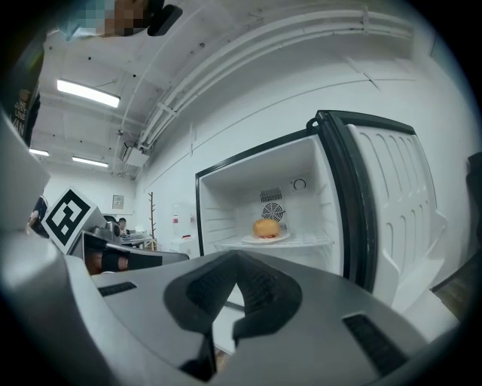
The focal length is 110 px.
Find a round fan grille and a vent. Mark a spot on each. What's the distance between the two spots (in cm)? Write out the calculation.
Round fan grille: pixel (273, 212), depth ≈ 43.1 cm
Vent: pixel (272, 194), depth ≈ 44.3 cm
Offset in the image plane ≈ 6.7 cm
Depth offset = 44.3 - 43.1 = 1.2 cm
Total distance = sqrt(offset in the image plane^2 + depth offset^2) = sqrt(6.7^2 + 1.2^2) = 6.8 cm
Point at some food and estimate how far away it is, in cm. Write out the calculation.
Location: (266, 228)
Edges: (253, 228), (280, 228)
Span in pixels = 280 - 253 = 27 px
Real span ≈ 8.3 cm
Distance from the camera = focal length * real span / span in pixels = 110 * 8.3 / 27 = 33.8 cm
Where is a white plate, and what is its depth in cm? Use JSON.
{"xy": [250, 239], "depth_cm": 34.2}
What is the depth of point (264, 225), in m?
0.332
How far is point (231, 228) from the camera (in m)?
0.459
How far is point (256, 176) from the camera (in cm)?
40.5
